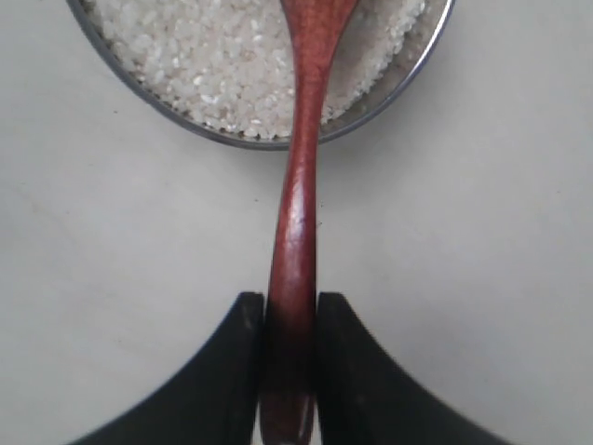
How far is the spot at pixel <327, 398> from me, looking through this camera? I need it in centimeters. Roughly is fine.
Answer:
10 cm
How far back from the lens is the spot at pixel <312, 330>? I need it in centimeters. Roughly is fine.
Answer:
11 cm
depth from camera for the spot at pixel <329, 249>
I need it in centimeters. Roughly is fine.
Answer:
27 cm
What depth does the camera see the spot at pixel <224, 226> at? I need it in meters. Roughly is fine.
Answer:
0.24 m
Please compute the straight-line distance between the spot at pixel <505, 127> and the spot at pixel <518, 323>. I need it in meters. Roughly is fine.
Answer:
0.17 m
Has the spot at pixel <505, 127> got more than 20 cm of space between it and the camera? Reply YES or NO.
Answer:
YES
